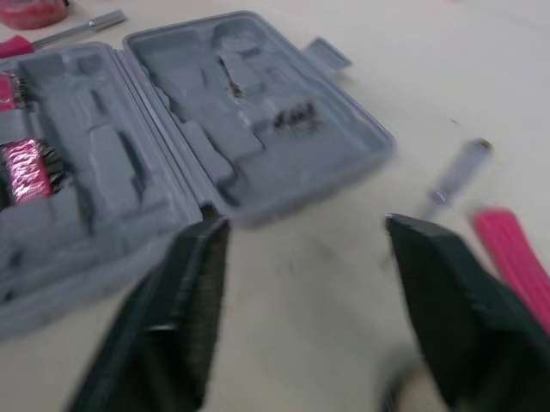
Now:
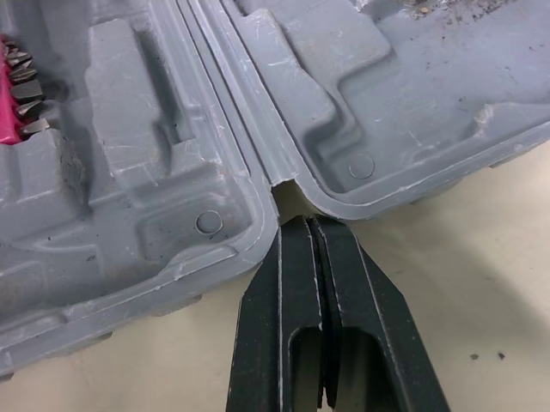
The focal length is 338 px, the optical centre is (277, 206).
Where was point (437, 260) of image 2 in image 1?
[250, 229]
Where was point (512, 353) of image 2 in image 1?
[295, 264]
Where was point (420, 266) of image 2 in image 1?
[241, 234]
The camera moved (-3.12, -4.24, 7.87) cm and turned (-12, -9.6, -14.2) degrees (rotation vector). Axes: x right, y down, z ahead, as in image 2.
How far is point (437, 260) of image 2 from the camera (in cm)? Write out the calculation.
In image 1: (250, 229)
Lens distortion: small
With the camera's turn undone = (250, 229) rotated by (12, 9.6, 14.2) degrees = (310, 158)
Disparity in x = 310 - 437 = -127 px
Pixels from centre = 310 - 277 = 33 px
Depth = (focal length * move right - pixels from centre * move ahead) / disparity = (338 * (-3.12) - 33 * 7.87) / (-127) = (-1054.56 - 259.71) / (-127) = -1314.27 / (-127) = 10.3 cm
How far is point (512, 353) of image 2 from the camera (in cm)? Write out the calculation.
In image 1: (295, 264)
Lens distortion: small
With the camera's turn undone = (295, 264) rotated by (12, 9.6, 14.2) degrees = (346, 203)
Disparity in x = 346 - 512 = -166 px
Pixels from centre = 346 - 277 = 69 px
Depth = (focal length * move right - pixels from centre * move ahead) / disparity = (338 * (-3.12) - 69 * 7.87) / (-166) = (-1054.56 - 543.03) / (-166) = -1597.59 / (-166) = 9.6 cm
